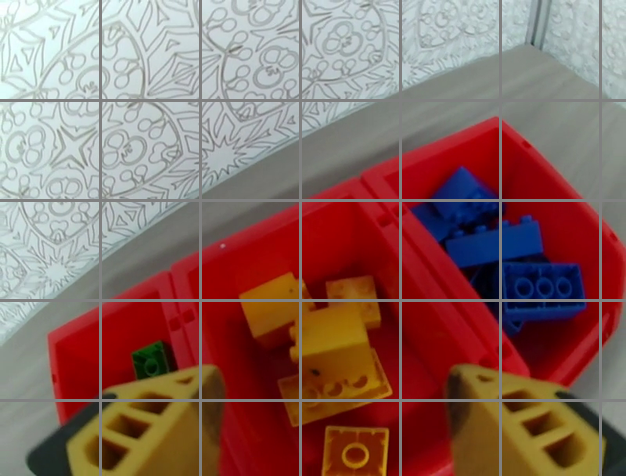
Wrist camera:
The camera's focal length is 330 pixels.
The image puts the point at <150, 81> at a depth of 22.0 cm.
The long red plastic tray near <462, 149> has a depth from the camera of 19.7 cm.
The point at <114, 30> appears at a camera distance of 16.9 cm.
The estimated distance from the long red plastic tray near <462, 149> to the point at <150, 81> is 24.7 cm.
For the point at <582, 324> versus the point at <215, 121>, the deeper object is the point at <215, 121>.
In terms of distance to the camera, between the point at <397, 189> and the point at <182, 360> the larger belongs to the point at <397, 189>.
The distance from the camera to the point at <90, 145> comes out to 22.0 cm.
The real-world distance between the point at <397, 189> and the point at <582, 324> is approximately 17.2 cm.
